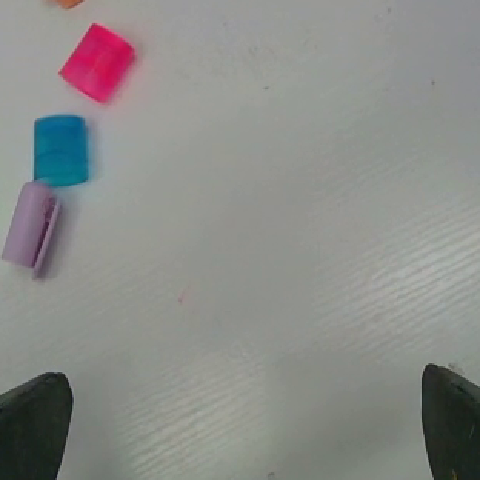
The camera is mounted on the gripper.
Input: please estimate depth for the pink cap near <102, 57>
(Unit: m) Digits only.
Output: 0.288
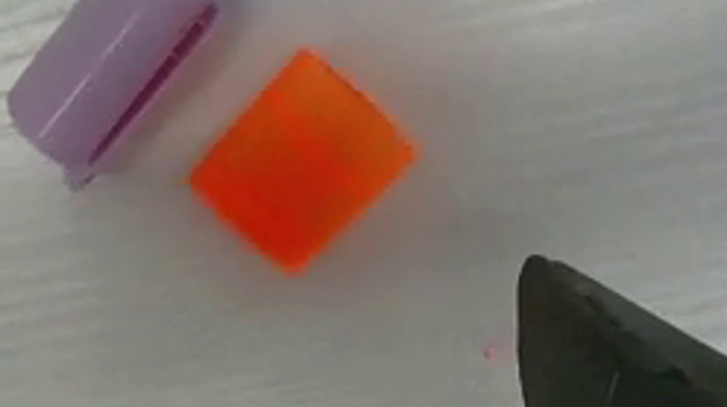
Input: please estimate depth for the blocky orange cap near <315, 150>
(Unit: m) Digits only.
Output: 0.191
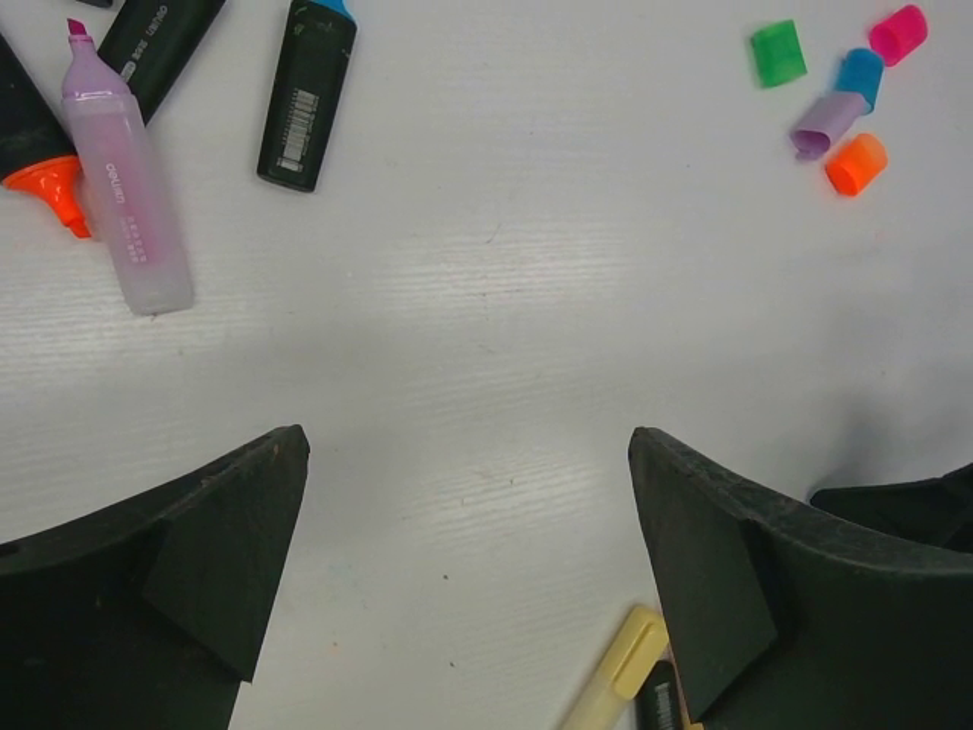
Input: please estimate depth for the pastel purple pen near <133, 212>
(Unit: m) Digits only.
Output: 0.220
